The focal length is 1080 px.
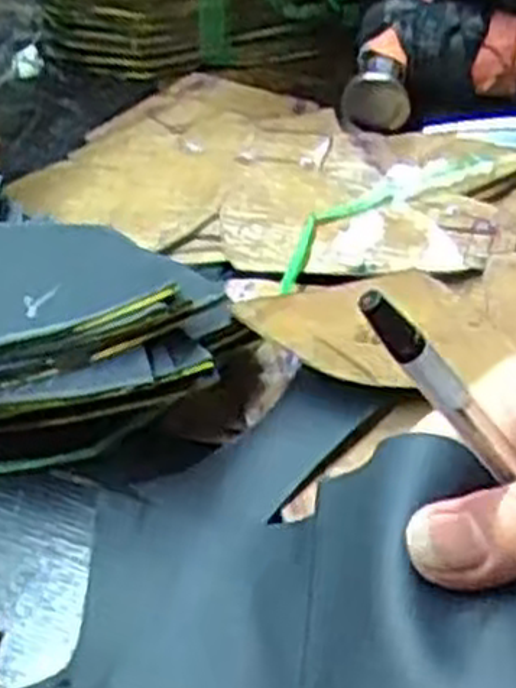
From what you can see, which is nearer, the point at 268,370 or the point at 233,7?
the point at 268,370

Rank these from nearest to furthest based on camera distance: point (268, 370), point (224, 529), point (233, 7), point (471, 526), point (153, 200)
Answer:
point (471, 526) → point (224, 529) → point (268, 370) → point (153, 200) → point (233, 7)

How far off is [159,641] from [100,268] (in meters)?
0.125

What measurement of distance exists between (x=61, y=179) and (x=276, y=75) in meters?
0.119

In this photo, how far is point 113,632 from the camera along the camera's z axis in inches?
12.95

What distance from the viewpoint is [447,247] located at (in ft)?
1.399

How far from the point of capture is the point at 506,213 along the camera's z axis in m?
0.443

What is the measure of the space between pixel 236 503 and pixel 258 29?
0.867 ft

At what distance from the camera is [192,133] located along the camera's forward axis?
1.608ft

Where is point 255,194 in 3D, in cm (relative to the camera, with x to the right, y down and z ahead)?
(-0.1, -6.1, 45.6)

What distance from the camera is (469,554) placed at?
23.5cm

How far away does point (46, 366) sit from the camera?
1.131 ft

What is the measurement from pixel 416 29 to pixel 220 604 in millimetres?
280

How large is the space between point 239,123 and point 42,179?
0.090 meters

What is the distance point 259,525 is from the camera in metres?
0.345

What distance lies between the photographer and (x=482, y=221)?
0.437 m

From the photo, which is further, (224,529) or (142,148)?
(142,148)

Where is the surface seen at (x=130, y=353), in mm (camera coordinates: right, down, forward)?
(-41, 3, 347)

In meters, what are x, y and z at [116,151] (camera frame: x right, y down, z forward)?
(-0.063, -0.084, 0.486)

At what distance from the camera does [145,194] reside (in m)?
0.460

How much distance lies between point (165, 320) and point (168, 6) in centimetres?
22.7

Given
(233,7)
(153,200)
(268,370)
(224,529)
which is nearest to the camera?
(224,529)
